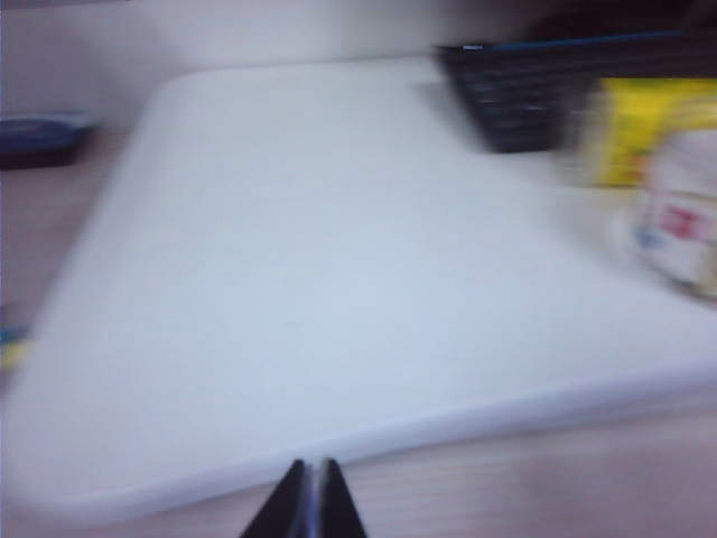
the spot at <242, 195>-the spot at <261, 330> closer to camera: The spot at <261, 330>.
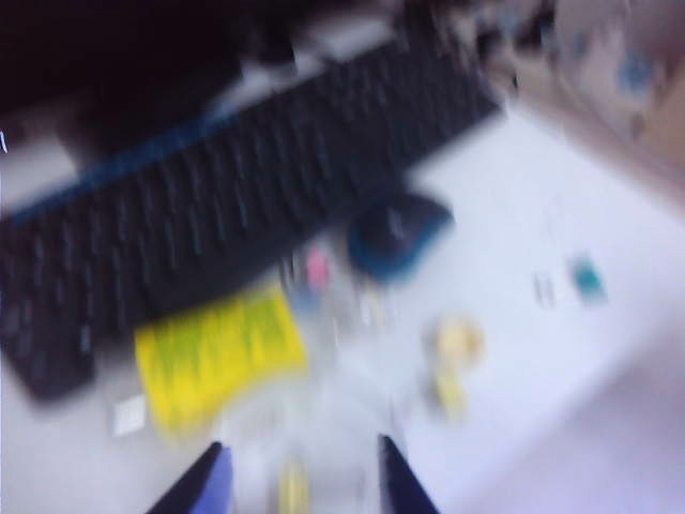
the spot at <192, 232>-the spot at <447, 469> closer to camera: The spot at <447, 469>.
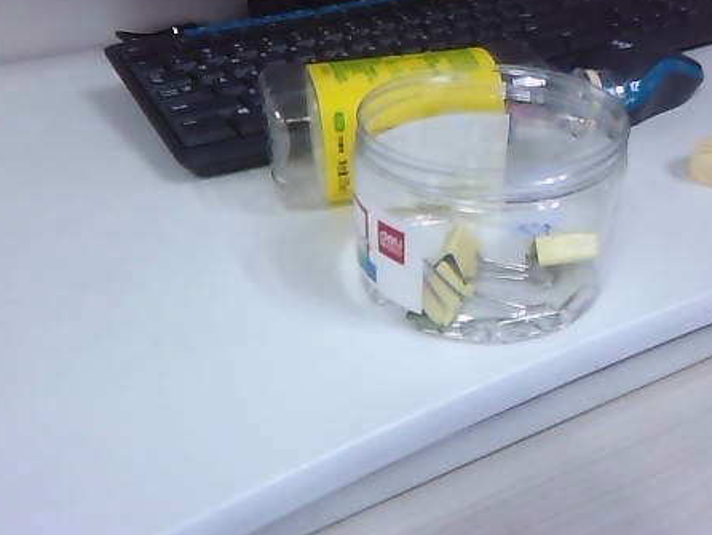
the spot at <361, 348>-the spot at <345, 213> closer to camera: The spot at <361, 348>.
